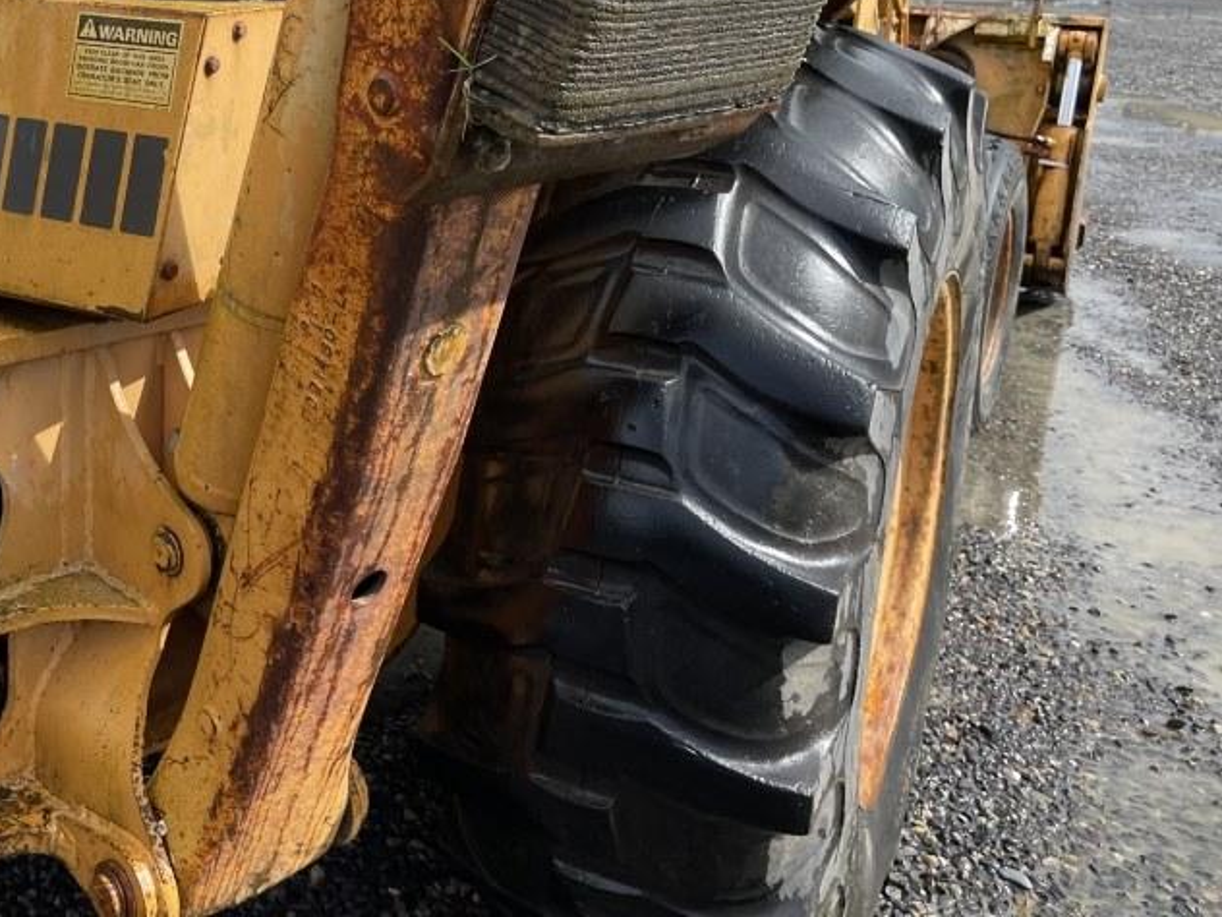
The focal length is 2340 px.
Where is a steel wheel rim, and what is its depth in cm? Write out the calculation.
Pixel: (909, 550)
Edges: (869, 807), (948, 283)
Size in the image = √((948 - 869)² + (807 - 283)²) = 530 px
Physical size ≈ 65.6 cm
Distance = focal length · physical size / size in the image = 2340 · 65.6 / 530 = 289.6 cm
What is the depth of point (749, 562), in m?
2.16
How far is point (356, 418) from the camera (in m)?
2.05
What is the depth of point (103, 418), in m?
2.35
